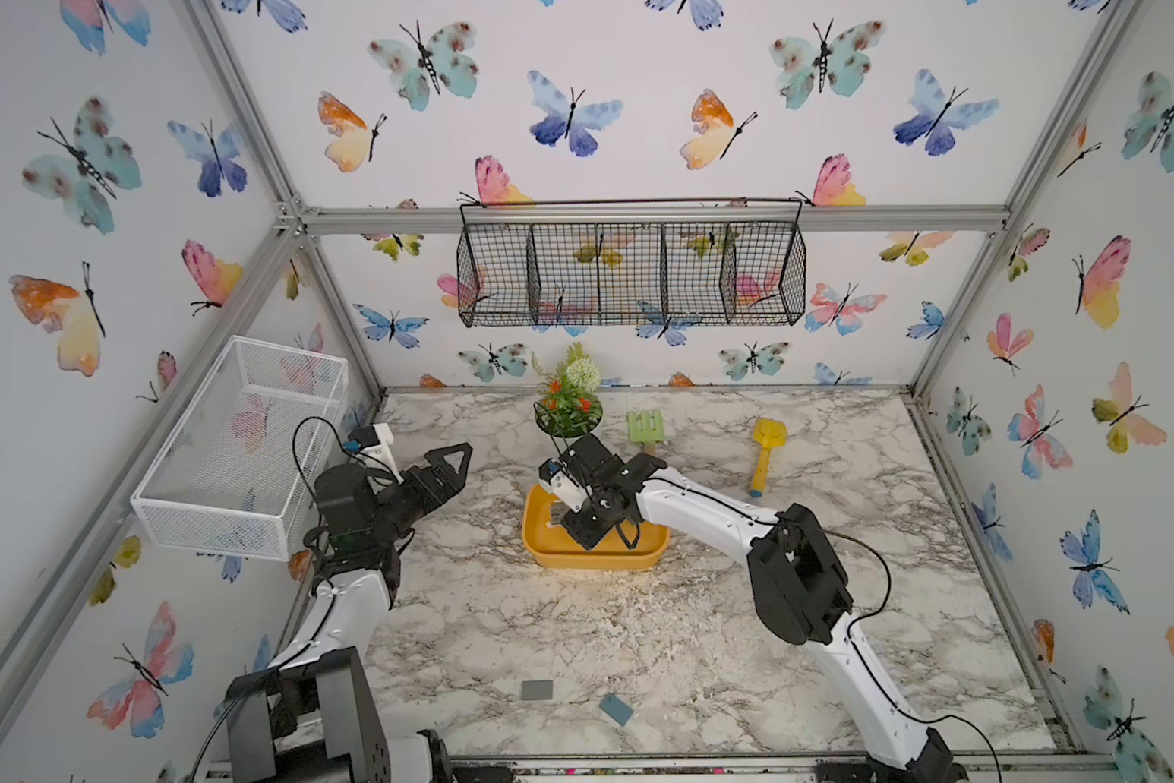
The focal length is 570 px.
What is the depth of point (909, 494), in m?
1.069
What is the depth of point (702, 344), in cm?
119.4
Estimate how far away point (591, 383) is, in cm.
103.9
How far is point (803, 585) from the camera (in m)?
0.597
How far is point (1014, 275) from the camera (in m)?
0.979
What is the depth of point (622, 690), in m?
0.847
